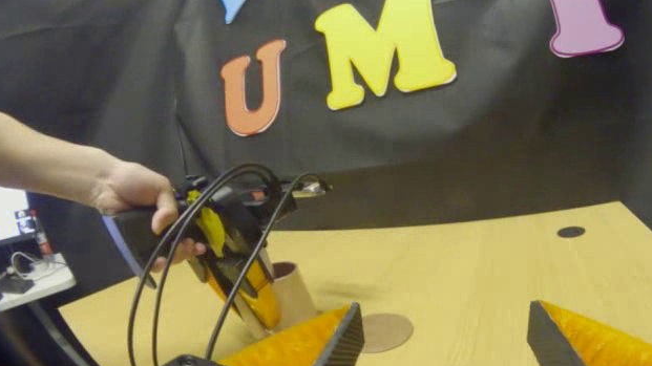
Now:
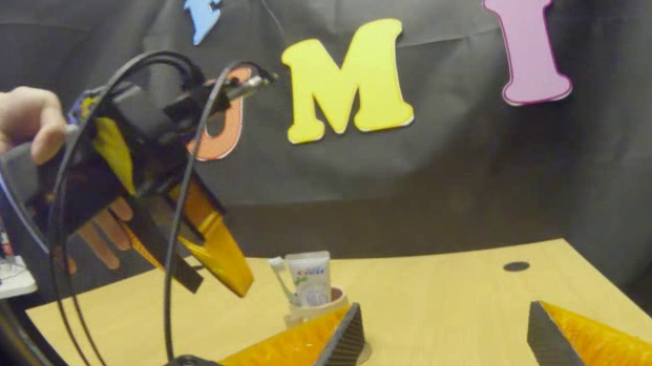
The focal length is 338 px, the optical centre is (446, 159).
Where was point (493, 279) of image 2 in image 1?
[546, 246]
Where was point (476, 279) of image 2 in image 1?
[527, 247]
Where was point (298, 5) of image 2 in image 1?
out of view
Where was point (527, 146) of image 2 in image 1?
[580, 101]
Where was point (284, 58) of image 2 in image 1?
[317, 25]
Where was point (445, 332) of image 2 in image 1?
[493, 306]
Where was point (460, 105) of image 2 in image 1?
[505, 59]
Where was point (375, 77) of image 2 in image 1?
[413, 36]
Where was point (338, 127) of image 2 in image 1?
[378, 90]
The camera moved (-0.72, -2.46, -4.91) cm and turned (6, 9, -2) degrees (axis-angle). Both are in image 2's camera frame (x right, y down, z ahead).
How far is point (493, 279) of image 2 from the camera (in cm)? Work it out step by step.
In image 1: (546, 246)
Lens distortion: too large to triangulate
Depth ≈ 60.4 cm
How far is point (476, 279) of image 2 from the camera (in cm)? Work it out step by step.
In image 1: (527, 247)
Lens distortion: too large to triangulate
Depth ≈ 61.9 cm
